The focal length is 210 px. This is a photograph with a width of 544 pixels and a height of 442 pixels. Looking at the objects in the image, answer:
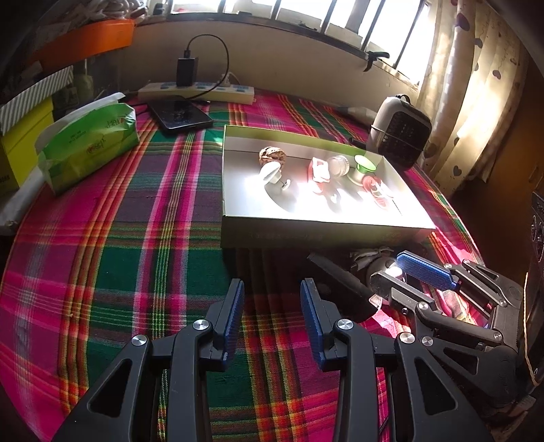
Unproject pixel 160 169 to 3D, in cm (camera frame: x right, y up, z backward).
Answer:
(-12.1, 6.7, -20.0)

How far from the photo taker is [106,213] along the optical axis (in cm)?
15.0

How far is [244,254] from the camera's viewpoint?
0.529ft

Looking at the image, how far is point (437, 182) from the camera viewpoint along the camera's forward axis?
2.433 ft

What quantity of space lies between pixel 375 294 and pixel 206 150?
0.235m

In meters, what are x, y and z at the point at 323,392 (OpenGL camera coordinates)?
(0.035, -0.108, -0.107)

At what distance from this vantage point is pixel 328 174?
0.221 m

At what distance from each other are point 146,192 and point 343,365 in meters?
0.206

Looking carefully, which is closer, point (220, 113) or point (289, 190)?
point (289, 190)

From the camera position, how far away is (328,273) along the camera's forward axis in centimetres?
13.6

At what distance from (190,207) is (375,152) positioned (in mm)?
327

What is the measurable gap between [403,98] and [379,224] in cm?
33.7

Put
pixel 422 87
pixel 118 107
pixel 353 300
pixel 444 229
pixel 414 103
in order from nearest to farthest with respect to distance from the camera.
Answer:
1. pixel 353 300
2. pixel 118 107
3. pixel 444 229
4. pixel 422 87
5. pixel 414 103

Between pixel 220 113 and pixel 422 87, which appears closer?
pixel 220 113

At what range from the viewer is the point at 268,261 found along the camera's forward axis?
162mm

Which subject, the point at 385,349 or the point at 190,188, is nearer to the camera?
the point at 385,349

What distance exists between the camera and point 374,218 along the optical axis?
230mm

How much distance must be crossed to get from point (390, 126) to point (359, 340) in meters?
0.359

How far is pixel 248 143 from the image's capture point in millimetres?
240

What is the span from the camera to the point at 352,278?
13.4cm

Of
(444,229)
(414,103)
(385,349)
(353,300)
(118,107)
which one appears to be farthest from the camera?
(414,103)

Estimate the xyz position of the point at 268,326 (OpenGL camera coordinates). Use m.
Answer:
(-0.002, -0.064, -0.130)

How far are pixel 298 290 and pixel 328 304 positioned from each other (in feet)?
0.195
